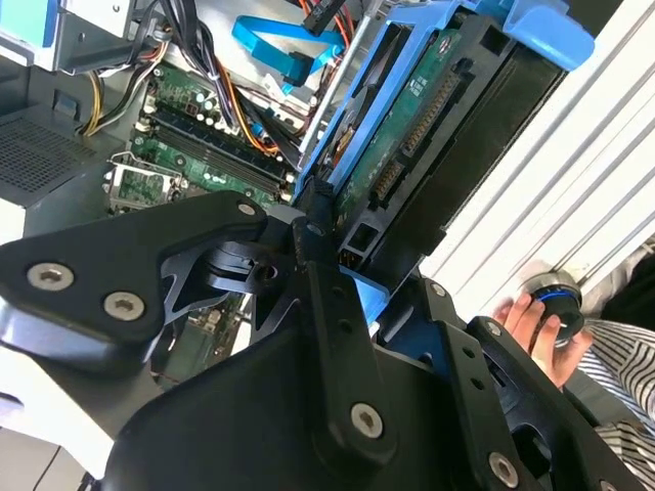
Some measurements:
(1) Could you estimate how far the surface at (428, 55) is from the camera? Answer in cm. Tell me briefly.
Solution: About 12.0 cm.
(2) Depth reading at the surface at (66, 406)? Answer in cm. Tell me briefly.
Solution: The camera is 6.2 cm from the surface at (66, 406).
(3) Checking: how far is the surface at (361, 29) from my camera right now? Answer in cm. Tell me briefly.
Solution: I'd estimate 22.7 cm.
